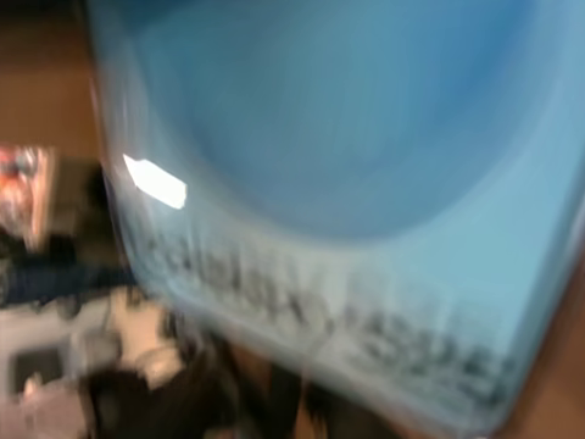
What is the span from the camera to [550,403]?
0.212 meters

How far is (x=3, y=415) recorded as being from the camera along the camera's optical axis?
268mm

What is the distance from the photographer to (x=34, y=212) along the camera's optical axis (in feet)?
5.910

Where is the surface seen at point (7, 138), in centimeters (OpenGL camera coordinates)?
(-42.9, 12.2, -56.5)

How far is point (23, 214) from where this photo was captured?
1.847 m

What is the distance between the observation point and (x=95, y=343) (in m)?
2.886

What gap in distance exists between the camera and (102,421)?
11.80 inches

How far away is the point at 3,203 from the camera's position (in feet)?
6.138

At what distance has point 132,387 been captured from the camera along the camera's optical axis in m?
0.336

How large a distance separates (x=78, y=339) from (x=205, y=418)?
3.108m

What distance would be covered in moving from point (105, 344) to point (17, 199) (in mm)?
1482

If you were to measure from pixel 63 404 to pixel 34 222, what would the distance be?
6.100ft

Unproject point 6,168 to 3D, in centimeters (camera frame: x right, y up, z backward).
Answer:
(-141.9, 25.1, -186.3)

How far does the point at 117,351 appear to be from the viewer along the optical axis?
9.387 feet

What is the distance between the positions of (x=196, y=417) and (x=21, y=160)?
1.933m

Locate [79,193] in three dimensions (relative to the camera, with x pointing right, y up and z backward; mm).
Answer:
(-1168, 144, -2094)
